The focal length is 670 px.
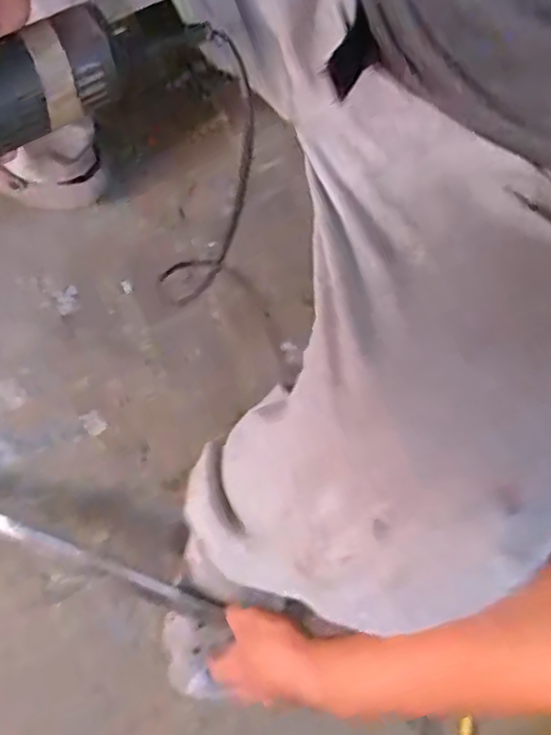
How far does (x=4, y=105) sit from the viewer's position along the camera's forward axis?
1.095ft

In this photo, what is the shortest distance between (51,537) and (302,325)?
402 millimetres

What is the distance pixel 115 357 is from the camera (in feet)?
2.678

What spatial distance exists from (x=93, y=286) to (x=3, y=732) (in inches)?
20.88

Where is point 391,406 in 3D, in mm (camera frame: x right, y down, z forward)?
(48, 16, 336)

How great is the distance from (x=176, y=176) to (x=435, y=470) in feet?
2.033

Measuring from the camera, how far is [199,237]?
84.8cm

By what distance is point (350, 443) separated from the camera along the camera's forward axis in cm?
33.1

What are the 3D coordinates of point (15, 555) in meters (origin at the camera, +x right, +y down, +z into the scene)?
(-0.309, 0.220, 0.749)

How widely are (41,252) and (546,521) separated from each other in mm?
639

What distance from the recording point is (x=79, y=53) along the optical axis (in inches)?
13.46

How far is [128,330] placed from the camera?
82.4 centimetres

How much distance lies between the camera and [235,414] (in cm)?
83.8

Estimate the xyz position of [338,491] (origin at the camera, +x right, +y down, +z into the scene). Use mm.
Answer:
(23, 55, 324)

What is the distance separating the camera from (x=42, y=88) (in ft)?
1.116

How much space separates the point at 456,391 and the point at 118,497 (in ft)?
1.759

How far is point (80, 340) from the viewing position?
80.5 centimetres

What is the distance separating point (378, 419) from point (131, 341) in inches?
21.46
